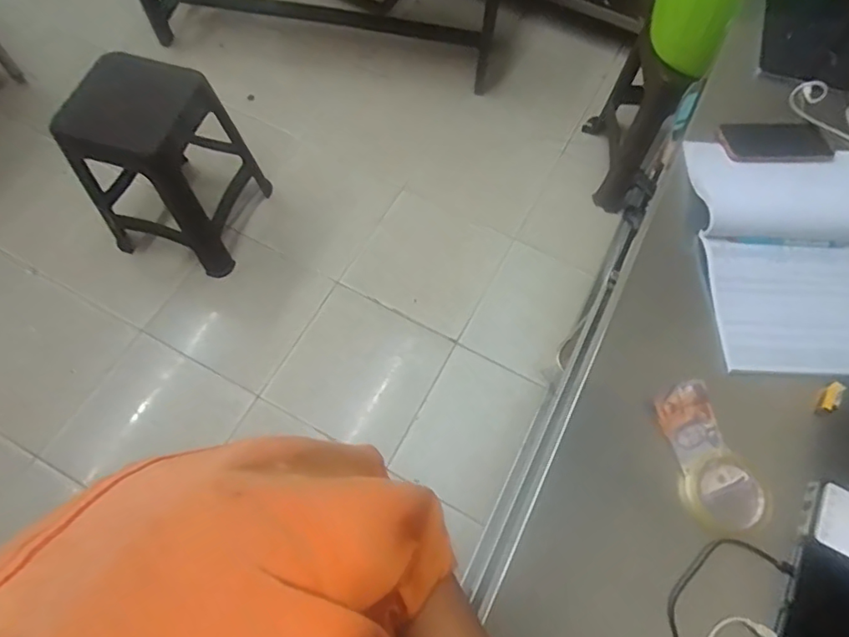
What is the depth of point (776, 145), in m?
0.839
